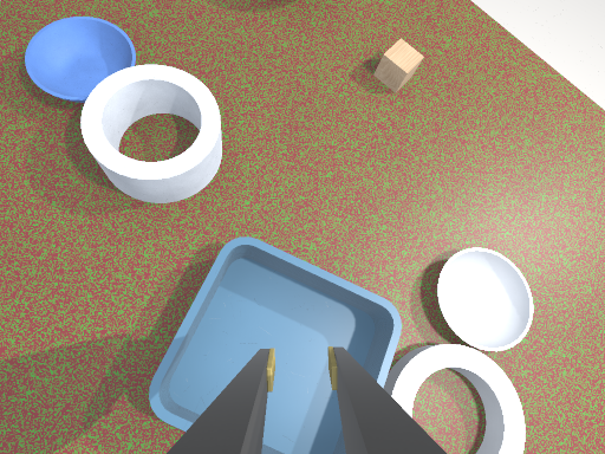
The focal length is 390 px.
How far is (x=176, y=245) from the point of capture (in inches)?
13.15

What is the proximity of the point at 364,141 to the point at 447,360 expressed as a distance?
21.6 cm

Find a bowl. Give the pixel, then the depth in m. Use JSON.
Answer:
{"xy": [485, 299], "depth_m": 0.359}

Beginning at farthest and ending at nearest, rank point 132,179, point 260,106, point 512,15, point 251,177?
point 512,15 > point 260,106 > point 251,177 > point 132,179

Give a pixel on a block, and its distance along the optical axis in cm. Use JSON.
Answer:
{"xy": [398, 65], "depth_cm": 39.5}

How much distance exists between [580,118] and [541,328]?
25.6cm

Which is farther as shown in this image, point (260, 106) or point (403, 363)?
point (260, 106)

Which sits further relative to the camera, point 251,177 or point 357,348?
point 251,177

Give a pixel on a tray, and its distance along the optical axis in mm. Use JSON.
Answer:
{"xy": [285, 320], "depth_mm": 326}

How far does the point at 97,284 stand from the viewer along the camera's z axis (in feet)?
1.03

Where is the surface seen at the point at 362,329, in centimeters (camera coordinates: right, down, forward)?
(5.1, 8.7, 33.4)

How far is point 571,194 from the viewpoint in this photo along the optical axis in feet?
1.37

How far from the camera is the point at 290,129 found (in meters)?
0.39

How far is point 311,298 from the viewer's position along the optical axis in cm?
33.5

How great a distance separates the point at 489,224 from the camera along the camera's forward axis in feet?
1.28

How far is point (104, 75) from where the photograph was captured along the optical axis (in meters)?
0.37

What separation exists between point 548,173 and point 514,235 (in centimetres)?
9.1

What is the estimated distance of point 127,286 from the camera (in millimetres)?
317

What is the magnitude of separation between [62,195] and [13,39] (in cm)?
16.9

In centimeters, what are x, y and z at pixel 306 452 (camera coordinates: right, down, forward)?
(0.3, 17.0, 29.8)
